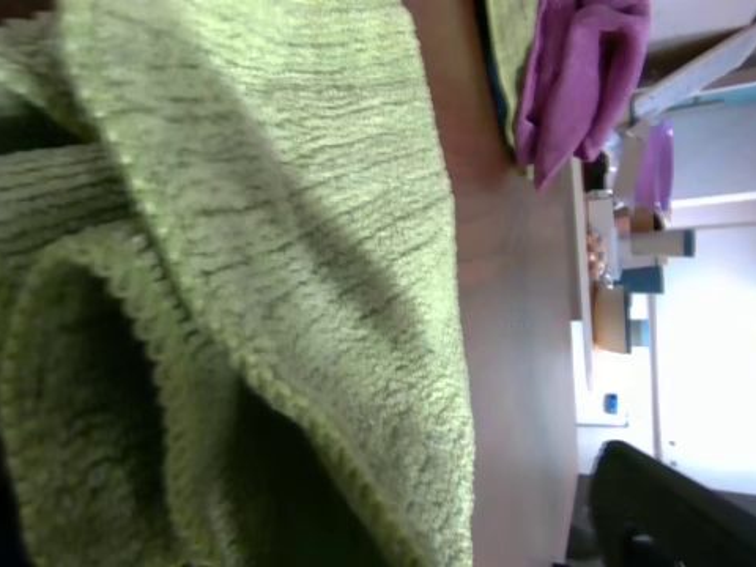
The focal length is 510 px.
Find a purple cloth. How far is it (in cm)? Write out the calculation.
Position in the image: (589, 48)
Edge pixels: (525, 81), (627, 100)
Size in pixels = √((627 − 525)² + (100 − 81)²) = 104 px
Physical size ≈ 7.8 cm
Depth = focal length × physical size / size in pixels = 510 × 7.8 / 104 = 38.2 cm
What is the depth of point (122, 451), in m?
0.064
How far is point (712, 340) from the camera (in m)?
3.004
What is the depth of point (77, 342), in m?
0.061
